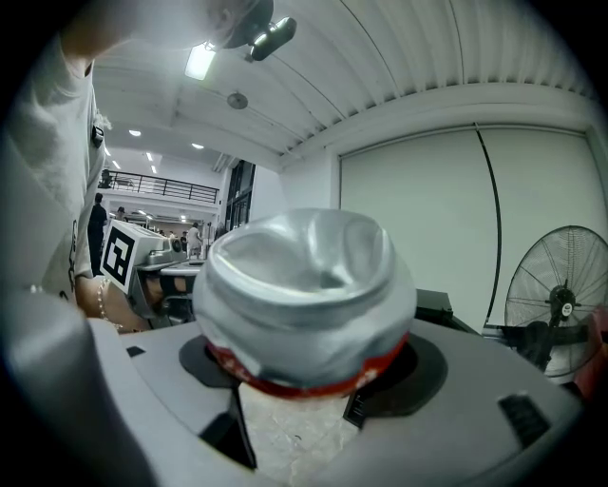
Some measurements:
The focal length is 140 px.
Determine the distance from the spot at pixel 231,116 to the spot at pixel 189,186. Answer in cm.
597.5 centimetres

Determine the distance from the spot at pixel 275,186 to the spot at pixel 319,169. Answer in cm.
109.9 centimetres

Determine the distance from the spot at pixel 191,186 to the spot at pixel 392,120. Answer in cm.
768.0 centimetres

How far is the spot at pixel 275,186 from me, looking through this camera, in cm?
263.7 centimetres

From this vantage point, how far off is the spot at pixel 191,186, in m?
5.417 metres

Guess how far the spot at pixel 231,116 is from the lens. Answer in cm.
141.9 centimetres

